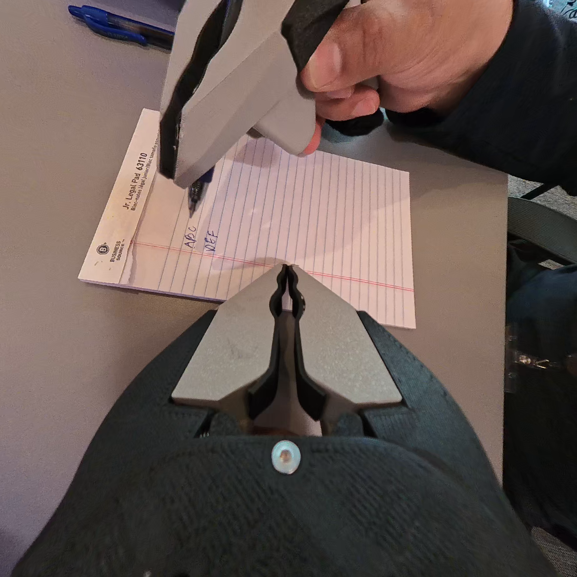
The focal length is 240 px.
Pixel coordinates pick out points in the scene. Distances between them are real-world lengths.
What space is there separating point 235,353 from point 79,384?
104 millimetres

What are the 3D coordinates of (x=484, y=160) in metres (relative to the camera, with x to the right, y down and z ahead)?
(0.175, -0.114, 0.215)

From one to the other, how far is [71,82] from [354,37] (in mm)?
197

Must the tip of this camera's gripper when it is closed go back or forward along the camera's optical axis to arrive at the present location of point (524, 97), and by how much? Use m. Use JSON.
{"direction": "forward", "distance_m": 0.021}

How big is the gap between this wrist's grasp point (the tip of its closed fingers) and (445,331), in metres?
0.119

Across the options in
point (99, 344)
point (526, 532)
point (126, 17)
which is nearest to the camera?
point (526, 532)

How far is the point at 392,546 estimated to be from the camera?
39 mm

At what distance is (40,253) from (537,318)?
0.486m

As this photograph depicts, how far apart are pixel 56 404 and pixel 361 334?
0.150m

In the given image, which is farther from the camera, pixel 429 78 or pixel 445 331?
pixel 445 331

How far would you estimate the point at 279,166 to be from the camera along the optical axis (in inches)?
7.09

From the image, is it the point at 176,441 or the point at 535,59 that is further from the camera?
the point at 535,59

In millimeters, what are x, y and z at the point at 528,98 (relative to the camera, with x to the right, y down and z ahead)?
(173, -137, 174)

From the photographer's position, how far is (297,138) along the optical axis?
0.408 ft

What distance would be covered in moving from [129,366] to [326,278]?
0.125 m

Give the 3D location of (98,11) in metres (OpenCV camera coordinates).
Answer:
(-0.139, -0.203, 0.178)

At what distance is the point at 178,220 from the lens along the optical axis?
15.5cm

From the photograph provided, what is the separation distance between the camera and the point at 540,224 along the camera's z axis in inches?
16.44

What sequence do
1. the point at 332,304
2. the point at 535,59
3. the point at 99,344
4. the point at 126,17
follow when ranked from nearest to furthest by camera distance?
the point at 332,304
the point at 99,344
the point at 535,59
the point at 126,17

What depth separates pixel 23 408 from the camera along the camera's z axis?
0.116 meters

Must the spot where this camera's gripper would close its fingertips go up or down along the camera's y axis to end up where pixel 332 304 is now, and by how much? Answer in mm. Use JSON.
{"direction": "down", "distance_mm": 21}

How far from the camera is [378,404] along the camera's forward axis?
0.064 metres

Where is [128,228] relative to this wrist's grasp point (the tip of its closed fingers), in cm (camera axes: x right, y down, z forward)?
(-9.7, -2.2, -0.5)

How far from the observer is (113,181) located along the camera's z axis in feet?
0.510

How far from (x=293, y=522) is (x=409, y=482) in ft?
0.076

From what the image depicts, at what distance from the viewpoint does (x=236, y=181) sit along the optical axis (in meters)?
0.170

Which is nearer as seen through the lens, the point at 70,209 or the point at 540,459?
the point at 70,209
